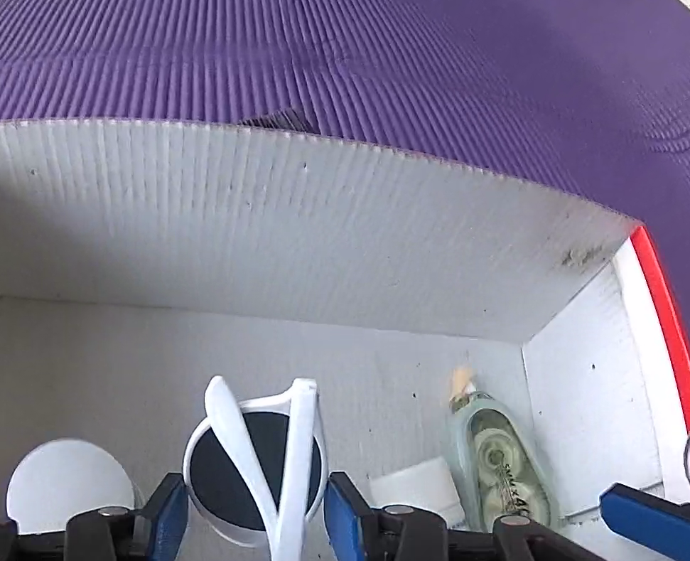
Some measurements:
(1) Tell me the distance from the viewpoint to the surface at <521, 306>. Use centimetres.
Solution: 25.3 cm
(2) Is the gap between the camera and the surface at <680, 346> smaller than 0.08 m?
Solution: nope
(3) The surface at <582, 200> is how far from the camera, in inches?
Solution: 7.7 in
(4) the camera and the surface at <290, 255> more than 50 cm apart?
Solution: nope
